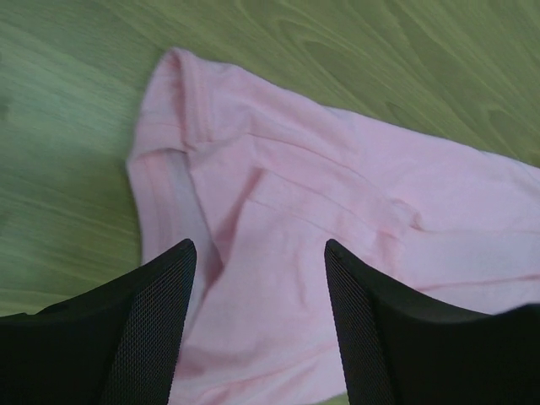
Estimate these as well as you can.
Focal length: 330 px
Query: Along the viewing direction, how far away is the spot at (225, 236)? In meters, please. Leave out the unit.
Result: 0.230
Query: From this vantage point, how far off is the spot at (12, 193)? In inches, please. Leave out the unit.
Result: 6.8
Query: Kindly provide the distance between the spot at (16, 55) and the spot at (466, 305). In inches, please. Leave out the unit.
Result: 18.3
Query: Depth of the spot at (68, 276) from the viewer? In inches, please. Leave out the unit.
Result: 7.5
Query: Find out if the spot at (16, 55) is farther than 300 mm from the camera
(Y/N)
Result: N.
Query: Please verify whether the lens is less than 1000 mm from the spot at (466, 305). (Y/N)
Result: Y.
